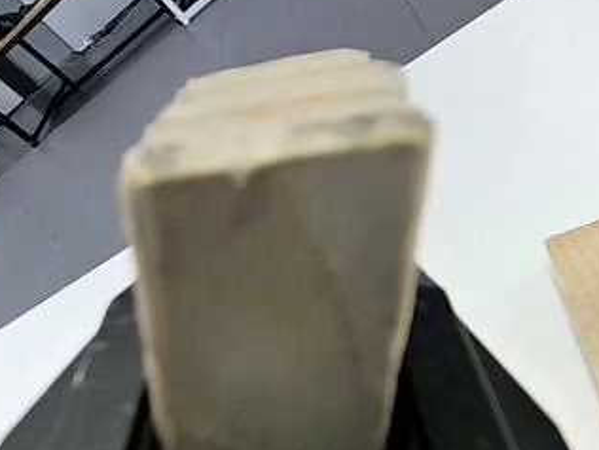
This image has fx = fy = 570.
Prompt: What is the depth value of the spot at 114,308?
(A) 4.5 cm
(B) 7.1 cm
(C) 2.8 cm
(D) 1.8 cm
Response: (B)

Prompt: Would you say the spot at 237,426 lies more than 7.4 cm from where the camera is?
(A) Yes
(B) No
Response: (B)

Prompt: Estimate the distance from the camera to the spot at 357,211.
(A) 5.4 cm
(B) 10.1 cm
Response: (A)

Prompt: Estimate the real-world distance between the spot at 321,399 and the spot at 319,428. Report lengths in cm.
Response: 0.3 cm

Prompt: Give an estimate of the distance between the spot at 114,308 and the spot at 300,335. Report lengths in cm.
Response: 2.7 cm

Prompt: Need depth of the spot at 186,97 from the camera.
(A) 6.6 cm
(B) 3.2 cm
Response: (A)

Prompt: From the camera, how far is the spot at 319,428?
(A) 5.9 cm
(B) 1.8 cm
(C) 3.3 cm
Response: (A)

